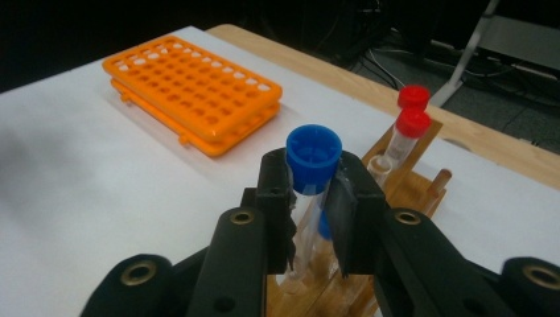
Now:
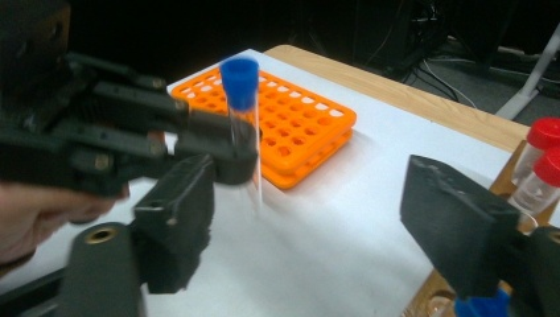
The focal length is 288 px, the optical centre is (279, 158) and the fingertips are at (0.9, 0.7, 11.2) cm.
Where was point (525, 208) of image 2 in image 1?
[393, 158]
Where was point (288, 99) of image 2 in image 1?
[221, 74]
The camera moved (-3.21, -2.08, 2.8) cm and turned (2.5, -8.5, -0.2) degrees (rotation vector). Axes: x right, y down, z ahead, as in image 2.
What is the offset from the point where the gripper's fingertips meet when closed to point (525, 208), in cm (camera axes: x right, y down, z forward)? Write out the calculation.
In image 1: (393, 158)
Lens distortion: small
Corrected for the turn = (393, 158) rotated by (-2.5, 8.5, 0.2) degrees = (446, 172)
Parallax in x = 446 − 525 = -79 px
Pixels from centre = 446 − 279 = 167 px
Depth = (focal length × move right − pixels from centre × move ahead) / parallax = (288 × (-3.21) − 167 × 2.8) / (-79) = (-924.48 − 467.6) / (-79) = -1392.08 / (-79) = 17.6 cm
Right of the camera ≈ 15.2 cm
Down from the camera ≈ 3.1 cm
Offset = (right, down, depth) − fingertips = (15.2, 3.1, 17.6) − (0.9, 0.7, 11.2) = (14.3, 2.4, 6.4) cm
If I closed now, would that point be between the fingertips? no
